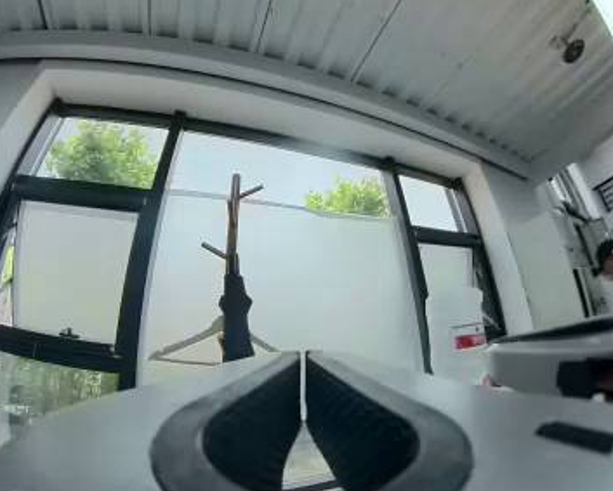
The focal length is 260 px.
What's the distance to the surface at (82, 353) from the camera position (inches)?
Approximately 35.5 inches.

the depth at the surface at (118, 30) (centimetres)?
Approximately 107.8 centimetres.

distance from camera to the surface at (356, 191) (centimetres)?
Approximately 190.2 centimetres.

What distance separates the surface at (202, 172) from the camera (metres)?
Approximately 1.510 metres.

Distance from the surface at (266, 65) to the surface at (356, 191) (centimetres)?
Approximately 108.2 centimetres.

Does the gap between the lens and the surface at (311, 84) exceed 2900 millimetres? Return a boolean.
False

